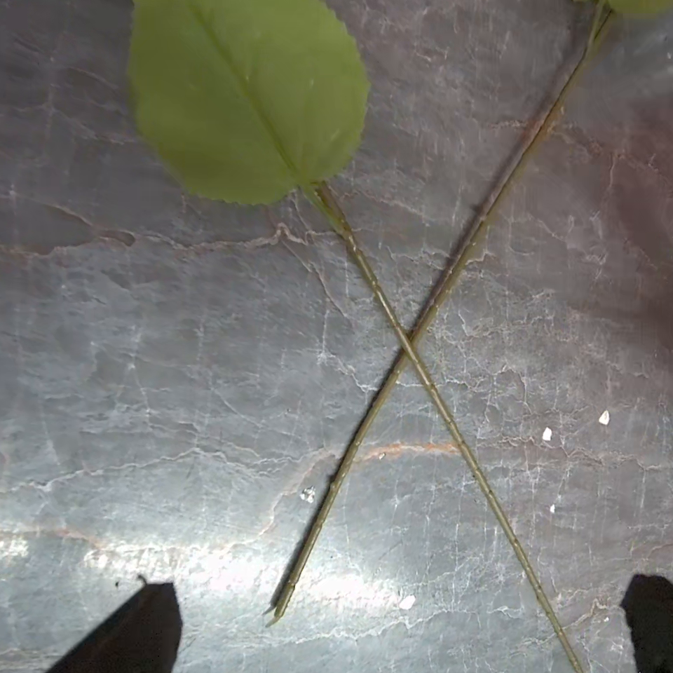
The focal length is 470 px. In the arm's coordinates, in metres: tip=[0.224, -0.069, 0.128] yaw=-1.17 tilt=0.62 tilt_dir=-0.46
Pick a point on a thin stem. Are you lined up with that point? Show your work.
Thin stem: at (472, 240)
Spot straight below the gripper: (269, 439)
Offset right in the image ≈ 0.101 m
Offset up in the image ≈ 0.082 m
Image right, in the arm's axes = (cos(yaw), sin(yaw)) = (cos(-1.17), sin(-1.17)) = (0.390, -0.921)
Image up, in the arm's axes = (-sin(yaw), cos(yaw)) = (0.921, 0.390)
Move = offset right * image right + offset up * image up = 0.101 * (0.390, -0.921) + 0.082 * (0.921, 0.390) = (0.115, -0.061) m
Goal = tip + move = (0.224, -0.069) + (0.115, -0.061) = (0.339, -0.130) m
Distance to move = sqrt(0.115^2 + (-0.061)^2) = 0.130 m
Lined up (within 0.02 m)? 0.130 >= 0.02, so no
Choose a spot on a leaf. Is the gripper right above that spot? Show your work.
Leaf: at (248, 80)
Spot straight below the gripper: (269, 439)
Offset right in the image ≈ -0.014 m
Offset up in the image ≈ 0.119 m
Image right, in the arm's axes = (cos(yaw), sin(yaw)) = (cos(-1.17), sin(-1.17)) = (0.390, -0.921)
Image up, in the arm's axes = (-sin(yaw), cos(yaw)) = (0.921, 0.390)
Move = offset right * image right + offset up * image up = -0.014 * (0.390, -0.921) + 0.119 * (0.921, 0.390) = (0.104, 0.059) m
Goal = tip + move = (0.224, -0.069) + (0.104, 0.059) = (0.328, -0.010) m
Distance to move = sqrt(0.104^2 + 0.059^2) = 0.120 m
Lined up (within 0.02 m)? 0.120 >= 0.02, so no
